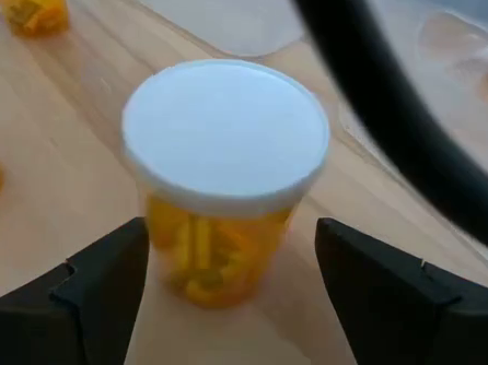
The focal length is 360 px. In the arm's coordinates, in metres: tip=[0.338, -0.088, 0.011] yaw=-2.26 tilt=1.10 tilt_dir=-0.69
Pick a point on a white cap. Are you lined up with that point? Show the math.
White cap: at (225, 129)
Where the gripper would land if it went straight down: (237, 231)
Error right in the image ≈ -0.006 m
Error up in the image ≈ -0.002 m
Image right, in the arm's axes = (cos(yaw), sin(yaw)) = (cos(-2.26), sin(-2.26)) = (-0.636, -0.772)
Image up, in the arm's axes = (-sin(yaw), cos(yaw)) = (0.772, -0.636)
Move = error right × image right + error up × image up = -0.006 × (-0.636, -0.772) + (-0.002) × (0.772, -0.636) = (0.002, 0.006) m
Target = tip + move = (0.338, -0.088) + (0.002, 0.006) = (0.340, -0.082) m
Length of the move = √(0.002² + 0.006²) = 0.006 m
Lined up (within 0.02 m)? 0.006 < 0.02, so yes
